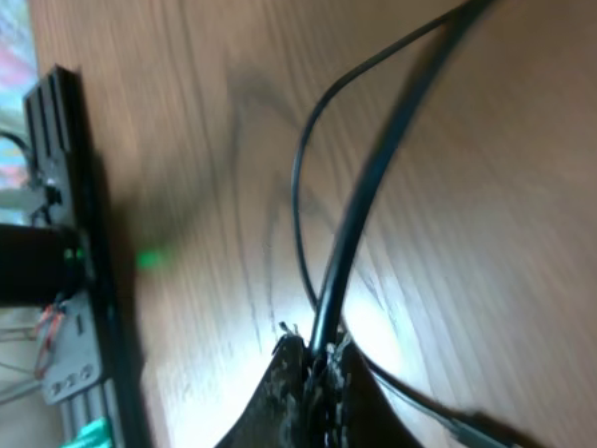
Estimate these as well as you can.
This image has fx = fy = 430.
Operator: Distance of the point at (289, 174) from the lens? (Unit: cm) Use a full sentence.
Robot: The distance between the lens and the point at (289, 174) is 28.5 cm.
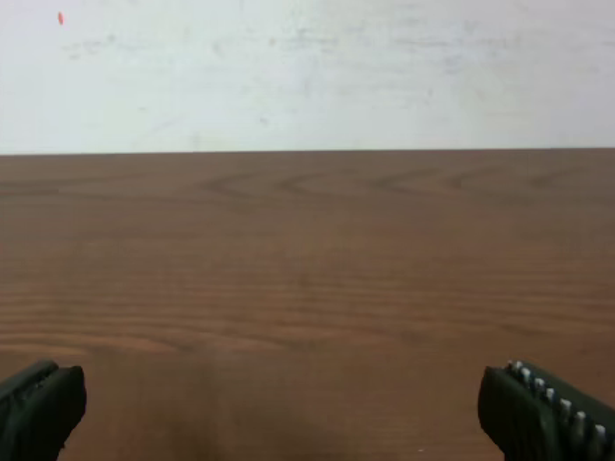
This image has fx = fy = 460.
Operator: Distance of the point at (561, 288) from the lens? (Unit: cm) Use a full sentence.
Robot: The distance between the lens and the point at (561, 288) is 39.2 cm.
